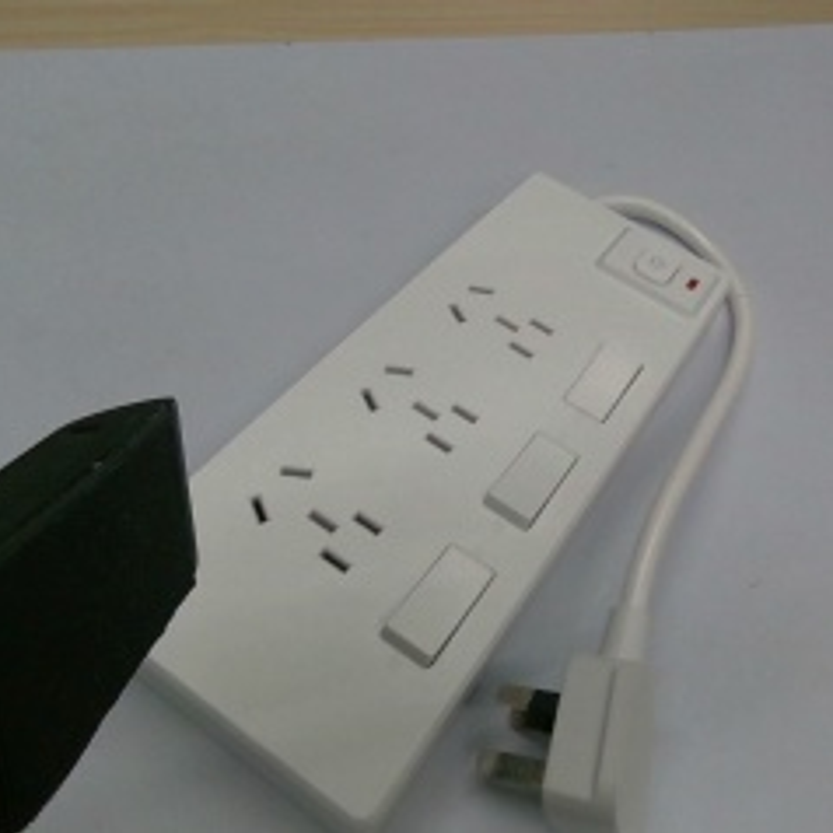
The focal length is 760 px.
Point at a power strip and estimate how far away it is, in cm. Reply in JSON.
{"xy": [390, 505], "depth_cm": 19.5}
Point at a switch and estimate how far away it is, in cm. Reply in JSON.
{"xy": [530, 481], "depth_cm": 20.4}
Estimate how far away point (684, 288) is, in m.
0.26
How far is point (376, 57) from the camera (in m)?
0.36
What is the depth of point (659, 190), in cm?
33.5
